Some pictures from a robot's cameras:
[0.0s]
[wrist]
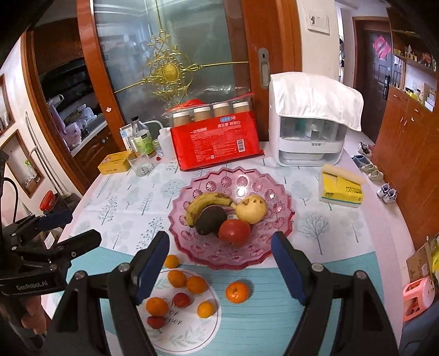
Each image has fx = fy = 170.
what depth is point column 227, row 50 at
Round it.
Roughly 45 centimeters from the viewpoint.
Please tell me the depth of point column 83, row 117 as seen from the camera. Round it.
Estimated at 118 centimeters.
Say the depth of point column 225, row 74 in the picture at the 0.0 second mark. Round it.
Maybe 53 centimeters.
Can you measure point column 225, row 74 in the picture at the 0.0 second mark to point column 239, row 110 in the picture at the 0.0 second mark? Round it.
I'd say 18 centimeters.
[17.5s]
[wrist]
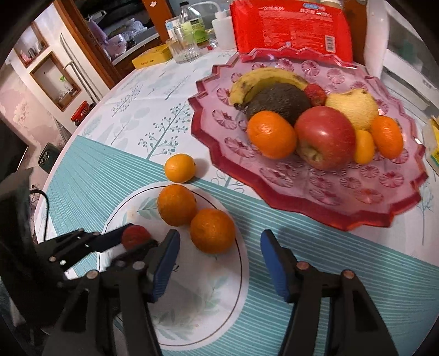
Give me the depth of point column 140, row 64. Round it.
The depth is 46 centimeters.
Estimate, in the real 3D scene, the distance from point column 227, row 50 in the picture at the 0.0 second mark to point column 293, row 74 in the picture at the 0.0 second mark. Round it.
roughly 28 centimeters
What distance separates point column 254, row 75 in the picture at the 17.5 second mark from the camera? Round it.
Depth: 16 centimeters.
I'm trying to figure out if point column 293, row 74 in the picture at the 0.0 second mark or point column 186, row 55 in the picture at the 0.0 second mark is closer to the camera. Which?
Should be point column 293, row 74 in the picture at the 0.0 second mark.
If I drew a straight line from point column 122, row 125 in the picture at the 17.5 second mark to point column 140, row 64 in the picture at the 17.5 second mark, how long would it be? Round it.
~39 centimeters
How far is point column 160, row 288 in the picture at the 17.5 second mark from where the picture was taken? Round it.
It's 7 centimeters away.
